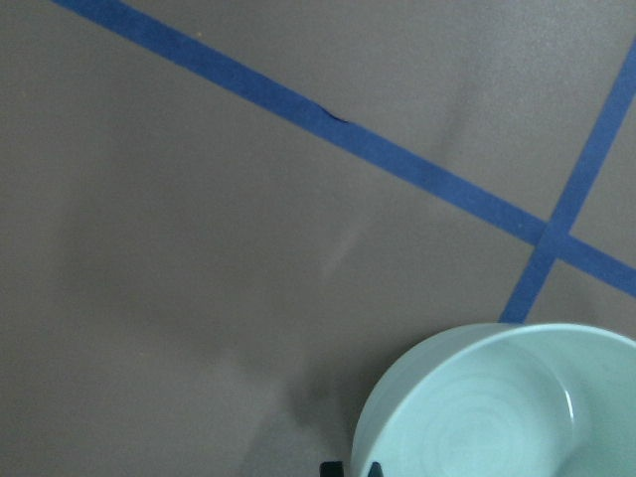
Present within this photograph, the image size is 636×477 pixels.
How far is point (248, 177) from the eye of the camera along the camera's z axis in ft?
0.550

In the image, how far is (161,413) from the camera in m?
0.174

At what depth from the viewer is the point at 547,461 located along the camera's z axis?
19.5cm

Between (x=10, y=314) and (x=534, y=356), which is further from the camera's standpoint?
(x=534, y=356)

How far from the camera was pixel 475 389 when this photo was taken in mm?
188

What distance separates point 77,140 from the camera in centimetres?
16.1

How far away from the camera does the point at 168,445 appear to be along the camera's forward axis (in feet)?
0.576

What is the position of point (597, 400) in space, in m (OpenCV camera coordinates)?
(0.113, 0.065, 0.186)

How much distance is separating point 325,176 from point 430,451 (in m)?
0.120

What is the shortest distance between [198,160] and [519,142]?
0.395 feet

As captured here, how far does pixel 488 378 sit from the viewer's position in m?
0.187

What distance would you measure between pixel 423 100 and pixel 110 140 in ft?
0.372

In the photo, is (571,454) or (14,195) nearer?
(14,195)

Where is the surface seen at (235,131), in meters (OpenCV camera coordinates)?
(-0.030, -0.039, 0.166)

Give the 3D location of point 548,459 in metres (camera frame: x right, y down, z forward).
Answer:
(0.098, 0.093, 0.195)

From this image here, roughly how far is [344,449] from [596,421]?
0.344ft

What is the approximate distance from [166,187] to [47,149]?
4.2 cm

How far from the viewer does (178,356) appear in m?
0.172

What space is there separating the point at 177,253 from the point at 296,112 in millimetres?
67

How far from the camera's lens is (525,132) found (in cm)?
17.6
